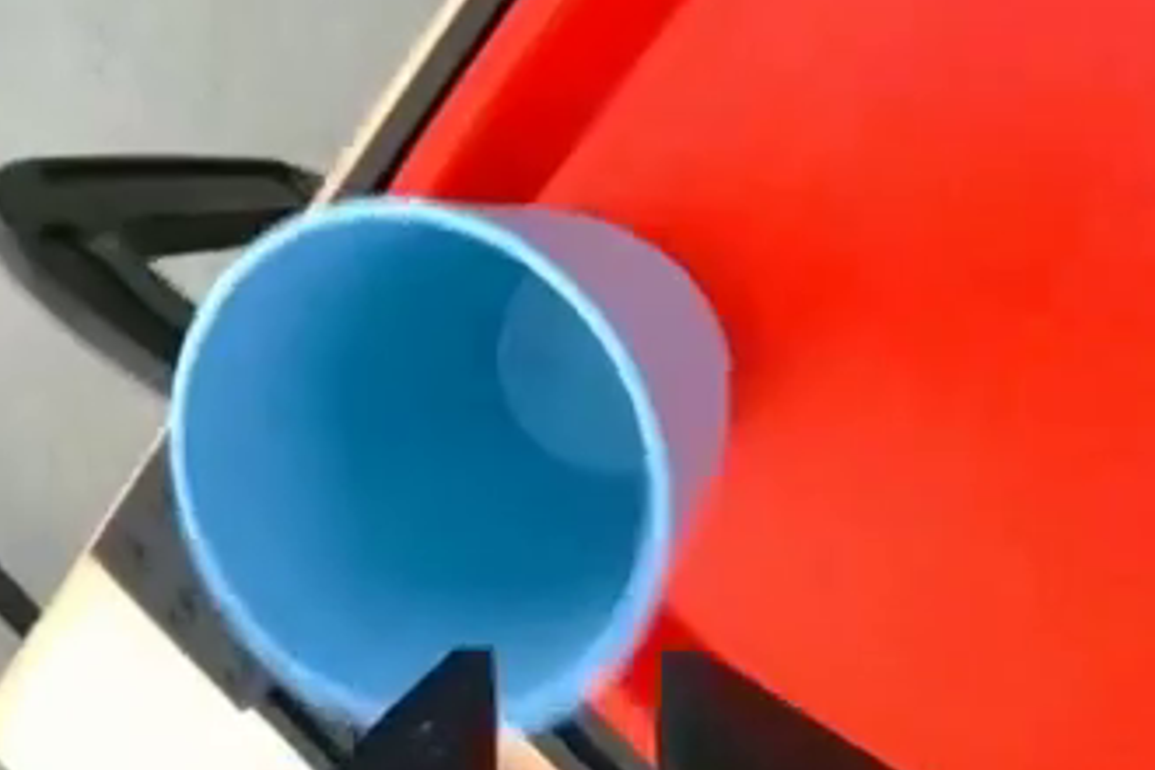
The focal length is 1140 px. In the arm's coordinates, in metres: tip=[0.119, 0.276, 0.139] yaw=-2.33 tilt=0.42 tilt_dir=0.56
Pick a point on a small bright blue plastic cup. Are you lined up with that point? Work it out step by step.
Small bright blue plastic cup: pixel (421, 453)
Spot straight below the gripper: (802, 439)
Error right in the image ≈ -0.075 m
Error up in the image ≈ -0.002 m
Image right, in the arm's axes = (cos(yaw), sin(yaw)) = (cos(-2.33), sin(-2.33)) = (-0.688, -0.725)
Image up, in the arm's axes = (-sin(yaw), cos(yaw)) = (0.725, -0.688)
Move = error right × image right + error up × image up = -0.075 × (-0.688, -0.725) + (-0.002) × (0.725, -0.688) = (0.050, 0.056) m
Goal = tip + move = (0.119, 0.276) + (0.050, 0.056) = (0.169, 0.332) m
Length of the move = √(0.050² + 0.056²) = 0.075 m
Lined up (within 0.02 m)? 0.075 ≥ 0.02, so no
